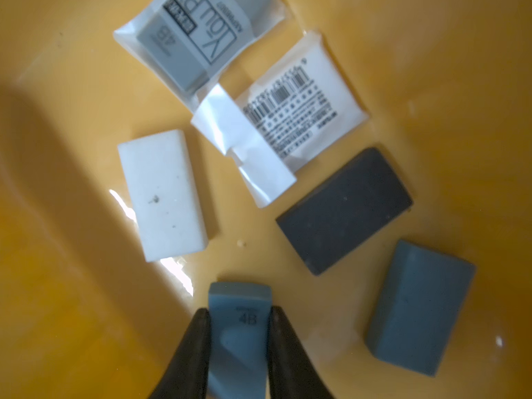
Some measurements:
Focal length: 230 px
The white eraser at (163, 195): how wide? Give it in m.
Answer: 0.025
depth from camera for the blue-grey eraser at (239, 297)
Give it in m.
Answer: 0.087
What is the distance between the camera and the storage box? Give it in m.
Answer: 0.083
